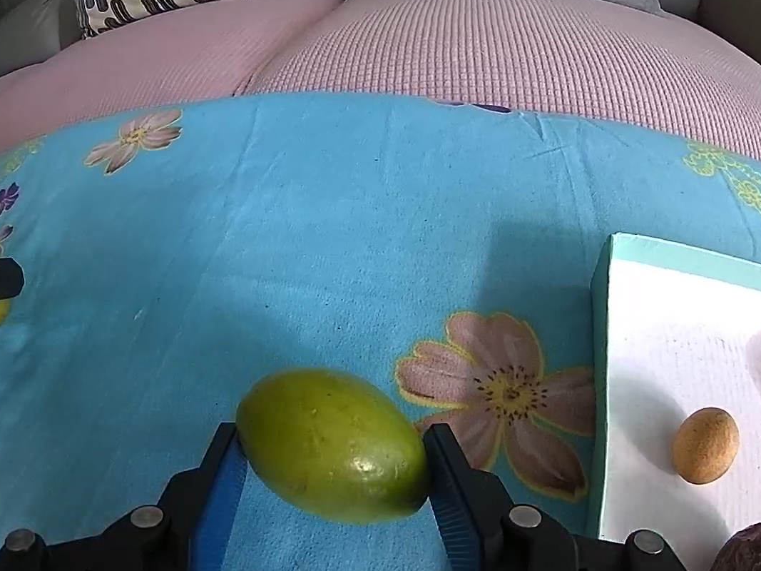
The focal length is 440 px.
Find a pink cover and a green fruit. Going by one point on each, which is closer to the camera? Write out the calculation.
Pink cover: pixel (493, 45), depth ≈ 31.7 cm
Green fruit: pixel (326, 437), depth ≈ 9.7 cm
Comparison: 9.7 < 31.7
Answer: green fruit
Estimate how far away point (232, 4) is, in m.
0.571
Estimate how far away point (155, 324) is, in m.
0.189
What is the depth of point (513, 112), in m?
0.251
